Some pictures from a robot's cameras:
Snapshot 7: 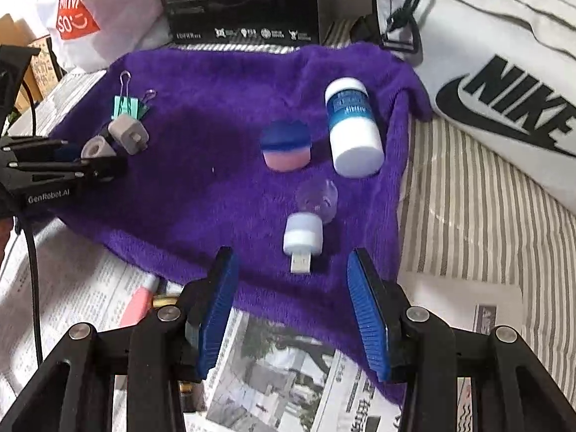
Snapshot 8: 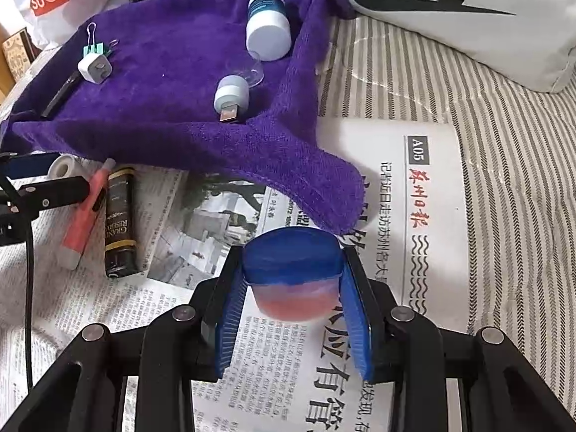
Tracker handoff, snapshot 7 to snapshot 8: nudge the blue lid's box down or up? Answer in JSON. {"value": "down"}
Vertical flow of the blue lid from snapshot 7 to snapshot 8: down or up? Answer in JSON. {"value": "down"}
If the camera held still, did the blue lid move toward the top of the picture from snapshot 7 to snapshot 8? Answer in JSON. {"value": "no"}
